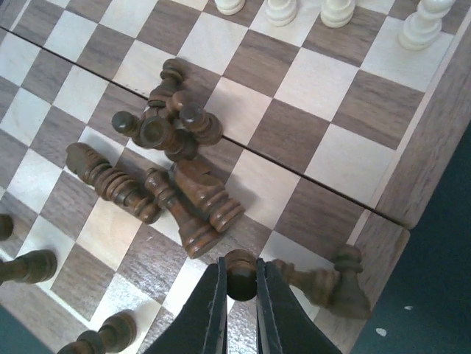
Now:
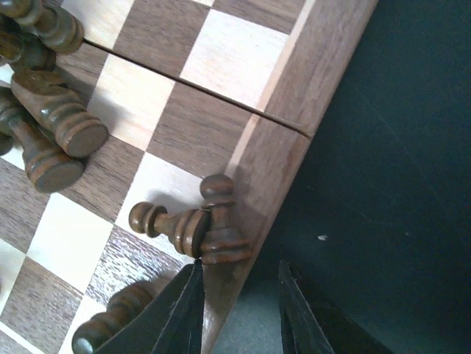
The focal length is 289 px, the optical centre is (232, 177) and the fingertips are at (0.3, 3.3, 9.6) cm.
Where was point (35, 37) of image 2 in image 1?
[188, 134]
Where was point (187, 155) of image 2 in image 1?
[308, 236]
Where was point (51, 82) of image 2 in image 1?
[203, 172]
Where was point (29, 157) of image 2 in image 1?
[189, 233]
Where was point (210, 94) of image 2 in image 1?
[330, 190]
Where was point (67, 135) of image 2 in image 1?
[223, 219]
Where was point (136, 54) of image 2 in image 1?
[267, 152]
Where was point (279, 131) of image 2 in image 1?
[387, 225]
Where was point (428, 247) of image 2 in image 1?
out of view
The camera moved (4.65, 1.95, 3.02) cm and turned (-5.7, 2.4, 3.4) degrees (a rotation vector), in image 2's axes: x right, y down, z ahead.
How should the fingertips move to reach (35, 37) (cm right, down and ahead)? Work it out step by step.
Match in image 1: (188, 134)
Lens distortion: small
Corrected for the turn = (188, 134) rotated by (5.7, -2.4, -3.4) degrees = (171, 107)
Parallax in x = 171 - 35 = 136 px
Pixels from centre = 171 - 232 = -61 px
Depth = (focal length * move right - pixels from centre * move ahead) / parallax = (289 * 4.65 - (-61) * 3.02) / 136 = (1343.85 - (-184.22)) / 136 = 1528.07 / 136 = 11.2 cm
Right of the camera = (x - centre x) * depth / focal length = (35 - 232) * 11.2 / 289 = -7.6 cm
Down from the camera = (y - centre y) * depth / focal length = (37 - 177) * 11.2 / 289 = -5.4 cm
Offset = (right, down, depth) - fingertips = (-7.6, -5.4, 11.2) - (0.3, 3.3, 9.6) = (-7.9, -8.7, 1.6) cm
Between the fingers? no
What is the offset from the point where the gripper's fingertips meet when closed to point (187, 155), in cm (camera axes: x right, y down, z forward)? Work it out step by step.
Match in image 1: (308, 236)
Lens distortion: small
Corrected for the turn = (308, 236) rotated by (5.7, -2.4, -3.4) degrees = (297, 202)
Parallax in x = 297 - 187 = 110 px
Pixels from centre = 297 - 232 = 65 px
Depth = (focal length * move right - pixels from centre * move ahead) / parallax = (289 * 4.65 - 65 * 3.02) / 110 = (1343.85 - 196.3) / 110 = 1147.55 / 110 = 10.4 cm
Right of the camera = (x - centre x) * depth / focal length = (187 - 232) * 10.4 / 289 = -1.6 cm
Down from the camera = (y - centre y) * depth / focal length = (155 - 177) * 10.4 / 289 = -0.8 cm
Offset = (right, down, depth) - fingertips = (-1.6, -0.8, 10.4) - (0.3, 3.3, 9.6) = (-1.9, -4.1, 0.8) cm
Between the fingers? no
